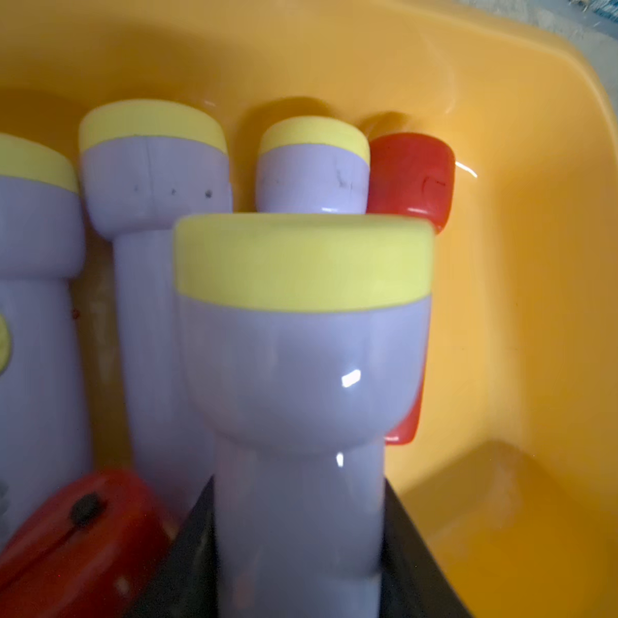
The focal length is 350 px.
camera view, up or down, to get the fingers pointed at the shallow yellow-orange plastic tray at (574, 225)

up

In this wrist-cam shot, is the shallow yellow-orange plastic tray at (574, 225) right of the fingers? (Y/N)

Y

